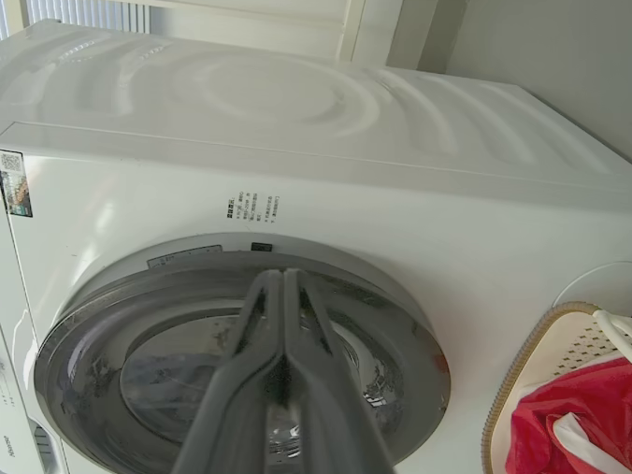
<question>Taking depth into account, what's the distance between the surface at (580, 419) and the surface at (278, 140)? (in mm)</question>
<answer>400 millimeters</answer>
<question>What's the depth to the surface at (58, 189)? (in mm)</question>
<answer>389 millimeters</answer>
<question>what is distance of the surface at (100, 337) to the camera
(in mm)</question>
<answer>444 millimeters</answer>
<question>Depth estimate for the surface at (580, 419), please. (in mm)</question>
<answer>478 millimeters</answer>
